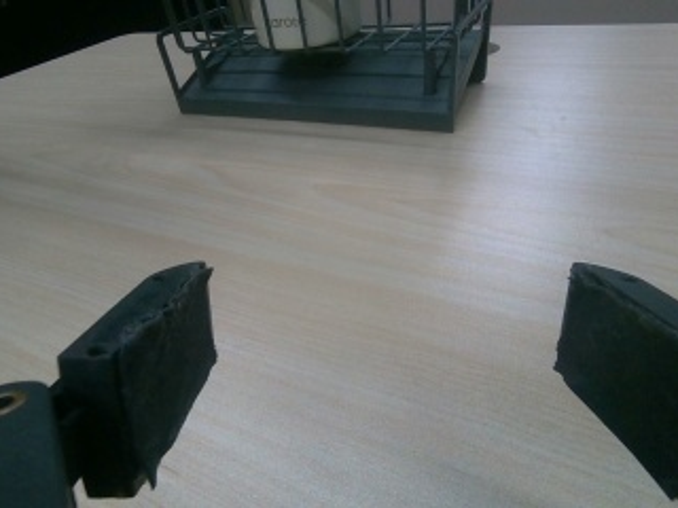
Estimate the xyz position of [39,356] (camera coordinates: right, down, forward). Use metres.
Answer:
(-0.121, 0.042, 0.186)

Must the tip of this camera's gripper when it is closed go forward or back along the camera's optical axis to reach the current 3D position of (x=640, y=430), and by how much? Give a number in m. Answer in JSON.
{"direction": "back", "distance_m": 0.037}

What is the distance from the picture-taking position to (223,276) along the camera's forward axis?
8.36 inches

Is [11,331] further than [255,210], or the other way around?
[255,210]

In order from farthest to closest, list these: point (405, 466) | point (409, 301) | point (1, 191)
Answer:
point (1, 191) → point (409, 301) → point (405, 466)

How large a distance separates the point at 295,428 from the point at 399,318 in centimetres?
5.8

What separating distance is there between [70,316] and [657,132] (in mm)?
327

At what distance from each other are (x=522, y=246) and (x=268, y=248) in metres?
0.118

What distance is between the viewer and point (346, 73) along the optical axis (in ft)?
1.142

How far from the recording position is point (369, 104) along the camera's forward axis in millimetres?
315

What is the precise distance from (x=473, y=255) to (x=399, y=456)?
9.9 cm

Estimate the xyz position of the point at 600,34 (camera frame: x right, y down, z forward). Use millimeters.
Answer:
(239, -200, 414)

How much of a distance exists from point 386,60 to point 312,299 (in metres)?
0.230

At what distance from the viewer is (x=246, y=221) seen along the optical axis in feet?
0.806

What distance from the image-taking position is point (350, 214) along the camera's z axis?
0.238 m

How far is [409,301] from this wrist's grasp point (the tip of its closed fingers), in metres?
0.078

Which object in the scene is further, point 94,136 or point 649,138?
point 94,136

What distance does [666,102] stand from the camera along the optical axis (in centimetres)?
29.6

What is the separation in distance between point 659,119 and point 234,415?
0.974 ft

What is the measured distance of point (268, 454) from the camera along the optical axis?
143 millimetres

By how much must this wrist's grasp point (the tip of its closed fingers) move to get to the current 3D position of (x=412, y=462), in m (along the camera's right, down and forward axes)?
(0.012, 0.055, 0.023)

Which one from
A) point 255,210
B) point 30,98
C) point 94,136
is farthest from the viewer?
point 30,98

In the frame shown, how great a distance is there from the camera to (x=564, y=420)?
14.0cm

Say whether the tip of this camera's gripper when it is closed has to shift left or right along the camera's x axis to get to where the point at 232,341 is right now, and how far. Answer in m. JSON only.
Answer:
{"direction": "left", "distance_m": 0.052}

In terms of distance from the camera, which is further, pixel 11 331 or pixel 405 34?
pixel 405 34

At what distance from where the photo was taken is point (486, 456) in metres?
0.134

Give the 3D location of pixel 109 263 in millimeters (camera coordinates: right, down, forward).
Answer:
(-115, 5, 230)
